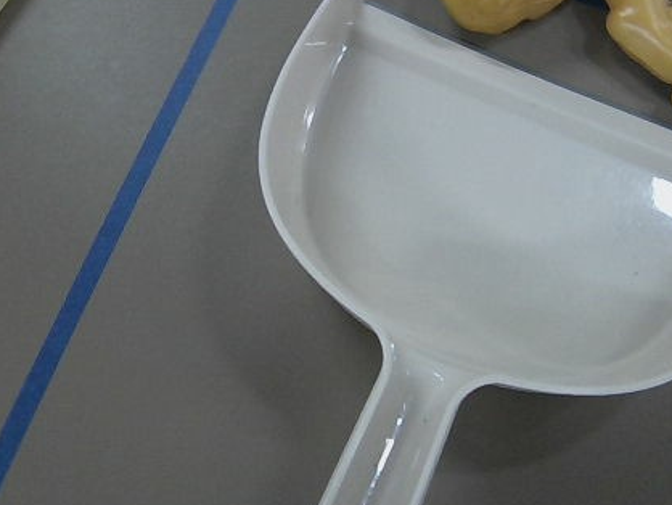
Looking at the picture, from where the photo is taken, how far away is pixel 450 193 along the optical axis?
35.2cm

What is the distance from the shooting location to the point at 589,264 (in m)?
0.340

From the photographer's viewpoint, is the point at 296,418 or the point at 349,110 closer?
the point at 296,418

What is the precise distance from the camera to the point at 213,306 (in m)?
0.344

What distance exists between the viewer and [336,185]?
0.355m

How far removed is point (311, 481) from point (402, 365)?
73 millimetres

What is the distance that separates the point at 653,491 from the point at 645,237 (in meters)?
0.113

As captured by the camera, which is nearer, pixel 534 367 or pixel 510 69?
pixel 534 367

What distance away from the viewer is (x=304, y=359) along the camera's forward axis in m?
0.336

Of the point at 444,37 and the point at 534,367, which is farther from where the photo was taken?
the point at 444,37

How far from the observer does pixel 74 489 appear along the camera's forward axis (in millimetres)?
325

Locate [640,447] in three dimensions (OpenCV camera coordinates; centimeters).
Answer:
(13.2, 8.5, 31.9)

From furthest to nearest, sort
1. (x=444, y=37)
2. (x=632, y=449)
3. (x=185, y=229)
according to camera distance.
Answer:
(x=444, y=37) > (x=185, y=229) > (x=632, y=449)

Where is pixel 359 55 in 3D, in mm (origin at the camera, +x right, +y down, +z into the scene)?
(12, -100, 374)

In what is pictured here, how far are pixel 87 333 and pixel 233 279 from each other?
67mm

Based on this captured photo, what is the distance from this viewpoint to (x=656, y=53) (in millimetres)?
352

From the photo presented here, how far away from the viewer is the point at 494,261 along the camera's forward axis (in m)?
0.342

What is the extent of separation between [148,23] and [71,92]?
0.170 feet

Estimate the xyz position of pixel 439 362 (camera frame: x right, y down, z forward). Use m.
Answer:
(0.041, 0.043, 0.293)

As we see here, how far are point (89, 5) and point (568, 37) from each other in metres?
0.247

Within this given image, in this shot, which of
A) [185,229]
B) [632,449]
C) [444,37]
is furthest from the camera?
[444,37]

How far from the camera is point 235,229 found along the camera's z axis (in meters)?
0.353

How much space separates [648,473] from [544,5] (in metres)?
0.227
